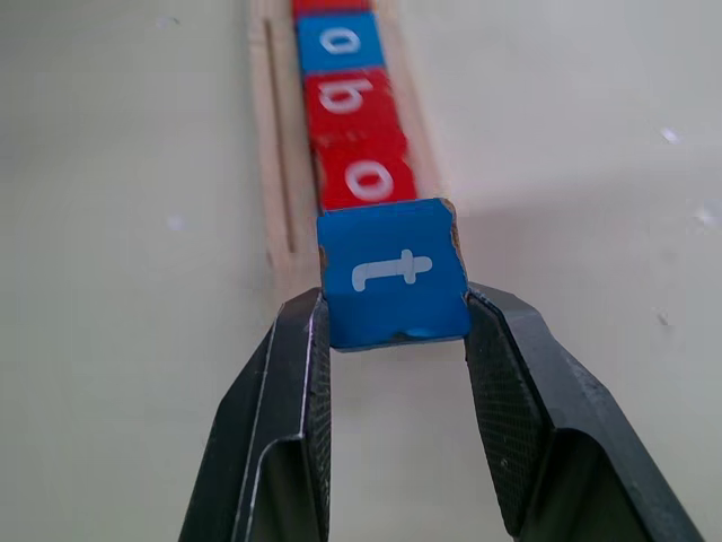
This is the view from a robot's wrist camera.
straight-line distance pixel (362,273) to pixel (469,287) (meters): 0.024
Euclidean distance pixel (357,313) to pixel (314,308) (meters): 0.013
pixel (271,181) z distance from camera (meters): 0.151
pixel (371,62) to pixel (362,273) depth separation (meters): 0.066
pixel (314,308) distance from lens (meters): 0.087
